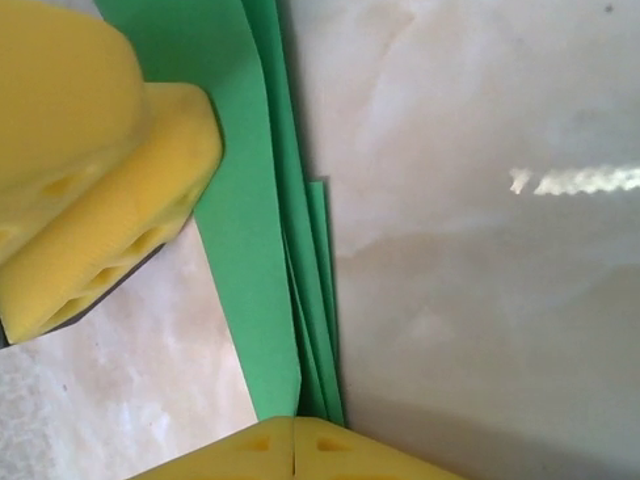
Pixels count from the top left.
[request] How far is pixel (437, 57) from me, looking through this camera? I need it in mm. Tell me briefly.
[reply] Somewhere near 69 millimeters.
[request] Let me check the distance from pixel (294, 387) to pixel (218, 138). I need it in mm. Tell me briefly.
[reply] Roughly 48 millimeters in a straight line.
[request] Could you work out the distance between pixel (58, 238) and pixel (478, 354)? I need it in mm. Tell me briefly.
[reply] Looks like 76 millimeters.
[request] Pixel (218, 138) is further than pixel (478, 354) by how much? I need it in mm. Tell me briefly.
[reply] Estimated 25 millimeters.
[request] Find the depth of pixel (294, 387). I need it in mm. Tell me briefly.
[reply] Its depth is about 93 millimeters.
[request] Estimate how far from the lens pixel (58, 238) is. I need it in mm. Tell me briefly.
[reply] I'd say 94 millimeters.
